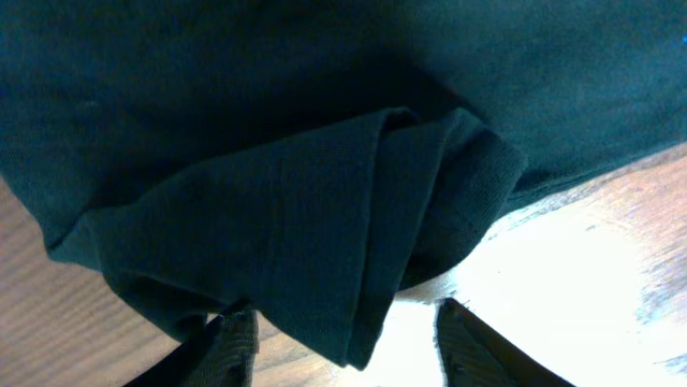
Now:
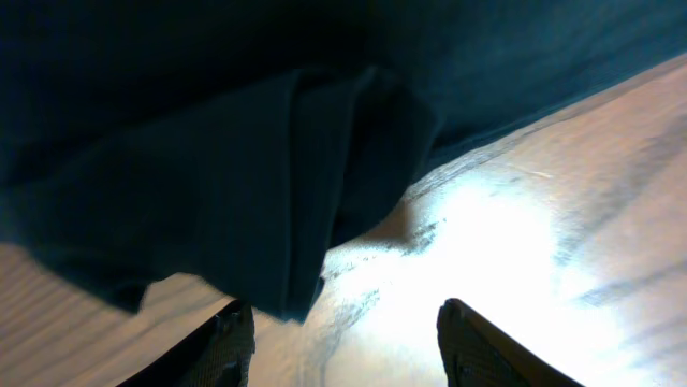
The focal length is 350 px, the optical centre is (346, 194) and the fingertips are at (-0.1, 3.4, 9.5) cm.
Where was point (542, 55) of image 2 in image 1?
[626, 101]
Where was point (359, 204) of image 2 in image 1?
[436, 242]
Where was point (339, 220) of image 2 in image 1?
[414, 258]
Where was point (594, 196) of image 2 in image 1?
[680, 249]
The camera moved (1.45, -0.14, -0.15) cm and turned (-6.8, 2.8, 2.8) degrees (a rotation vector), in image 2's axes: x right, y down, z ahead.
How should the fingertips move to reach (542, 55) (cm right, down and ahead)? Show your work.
Match in image 1: (626, 101)
Lens distortion: small
Without the rotation = (626, 101) rotated by (6.8, -2.8, -2.8) degrees = (604, 46)
Disparity in x = 604 - 542 = 62 px
Pixels from centre = 604 - 346 = 258 px
Depth = (focal length * move right - pixels from centre * move ahead) / disparity = (350 * 1.45 - 258 * (-0.15)) / 62 = (507.5 - (-38.7)) / 62 = 546.2 / 62 = 8.8 cm
Right of the camera = (x - centre x) * depth / focal length = (542 - 346) * 8.8 / 350 = 4.9 cm
Down from the camera = (y - centre y) * depth / focal length = (55 - 194) * 8.8 / 350 = -3.5 cm
From the fingertips = (right, down, depth) - fingertips = (4.9, -3.5, 8.8) - (-0.1, 3.4, 9.5) = (5.0, -6.9, -0.7) cm
Is that point where the fingertips would close? no
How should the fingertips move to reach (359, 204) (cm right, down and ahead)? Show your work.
Match in image 1: (436, 242)
Lens distortion: small
Without the rotation = (436, 242) rotated by (6.8, -2.8, -2.8) degrees = (418, 196)
Disparity in x = 418 - 359 = 59 px
Pixels from centre = 418 - 346 = 72 px
Depth = (focal length * move right - pixels from centre * move ahead) / disparity = (350 * 1.45 - 72 * (-0.15)) / 59 = (507.5 - (-10.8)) / 59 = 518.3 / 59 = 8.8 cm
Right of the camera = (x - centre x) * depth / focal length = (359 - 346) * 8.8 / 350 = 0.3 cm
Down from the camera = (y - centre y) * depth / focal length = (204 - 194) * 8.8 / 350 = 0.3 cm
From the fingertips = (right, down, depth) - fingertips = (0.3, 0.3, 8.8) - (-0.1, 3.4, 9.5) = (0.4, -3.1, -0.7) cm
Is that point where the fingertips would close? no
